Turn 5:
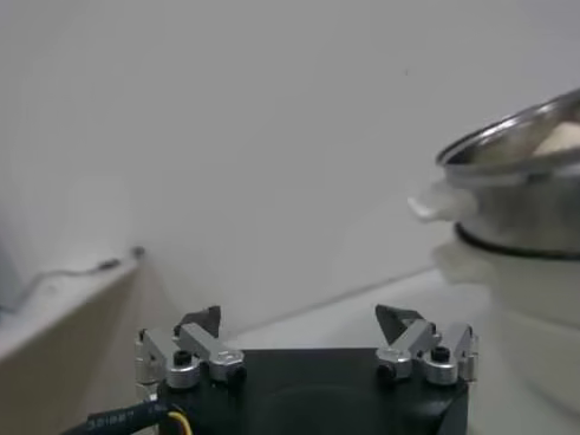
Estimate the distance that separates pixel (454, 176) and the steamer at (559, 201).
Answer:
around 8.4 centimeters
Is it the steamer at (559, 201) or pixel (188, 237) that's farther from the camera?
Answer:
pixel (188, 237)
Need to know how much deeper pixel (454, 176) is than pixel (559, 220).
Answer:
around 6.9 centimeters
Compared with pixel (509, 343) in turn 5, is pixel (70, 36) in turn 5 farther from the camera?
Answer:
yes
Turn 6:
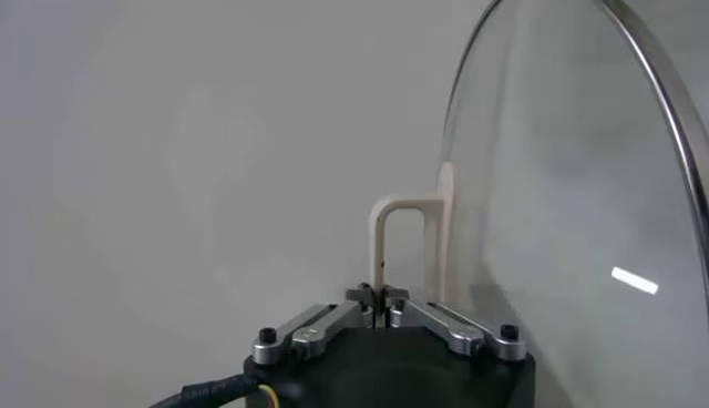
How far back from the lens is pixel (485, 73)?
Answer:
around 53.2 centimeters
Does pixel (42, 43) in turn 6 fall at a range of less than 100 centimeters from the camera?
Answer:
yes
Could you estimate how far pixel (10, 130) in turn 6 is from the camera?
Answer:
around 58.9 centimeters
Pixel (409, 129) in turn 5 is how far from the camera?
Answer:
around 63.2 centimeters
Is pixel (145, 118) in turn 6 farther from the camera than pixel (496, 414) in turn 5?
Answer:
yes
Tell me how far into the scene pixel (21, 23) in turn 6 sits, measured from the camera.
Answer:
around 54.0 centimeters
